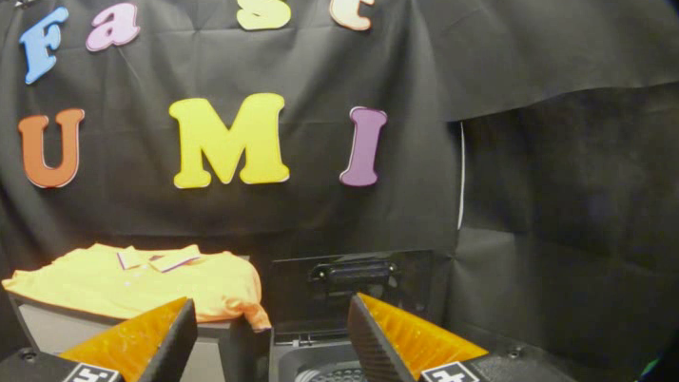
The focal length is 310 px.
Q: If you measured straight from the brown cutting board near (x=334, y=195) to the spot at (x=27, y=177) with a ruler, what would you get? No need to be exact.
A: No brown cutting board in view, so I can't say.
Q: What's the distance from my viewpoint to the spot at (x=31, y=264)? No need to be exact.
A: Around 663 millimeters.
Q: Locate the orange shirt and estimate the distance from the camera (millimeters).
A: (x=140, y=281), 390 millimeters
